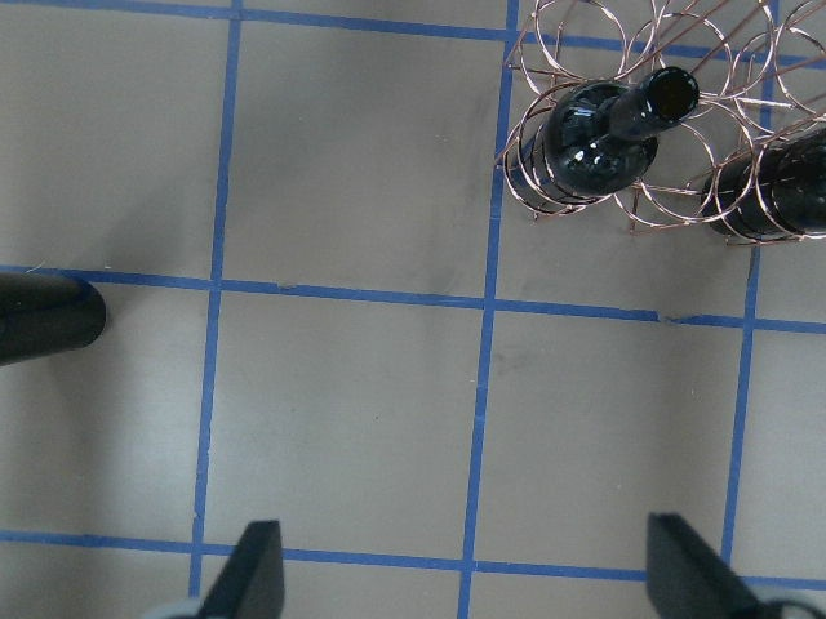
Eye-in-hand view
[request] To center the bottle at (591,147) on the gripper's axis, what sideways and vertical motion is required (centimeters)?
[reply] 9.2 centimetres right; 13.6 centimetres up
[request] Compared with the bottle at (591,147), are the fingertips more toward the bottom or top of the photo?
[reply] bottom
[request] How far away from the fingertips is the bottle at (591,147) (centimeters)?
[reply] 26.4 centimetres
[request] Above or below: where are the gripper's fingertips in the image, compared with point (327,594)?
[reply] above
